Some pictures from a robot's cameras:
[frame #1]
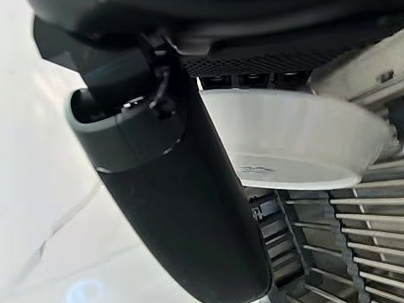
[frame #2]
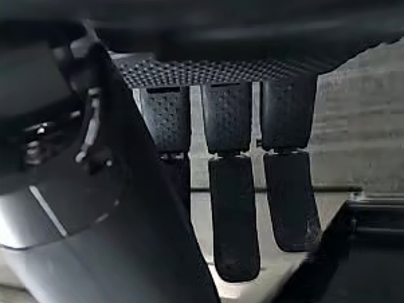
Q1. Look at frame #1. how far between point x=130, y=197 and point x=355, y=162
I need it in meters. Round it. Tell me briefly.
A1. ~0.13 m

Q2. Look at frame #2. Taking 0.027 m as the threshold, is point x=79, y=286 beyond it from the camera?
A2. yes

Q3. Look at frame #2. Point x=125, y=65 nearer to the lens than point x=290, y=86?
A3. yes

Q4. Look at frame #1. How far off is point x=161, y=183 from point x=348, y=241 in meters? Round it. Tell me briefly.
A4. Estimated: 0.27 m.

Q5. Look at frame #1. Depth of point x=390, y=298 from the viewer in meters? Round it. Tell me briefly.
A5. Depth: 0.24 m.

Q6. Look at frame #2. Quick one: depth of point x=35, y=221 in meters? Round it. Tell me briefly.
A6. Approximately 0.06 m.

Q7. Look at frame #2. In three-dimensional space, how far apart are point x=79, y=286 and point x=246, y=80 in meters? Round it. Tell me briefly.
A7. Approximately 0.06 m.

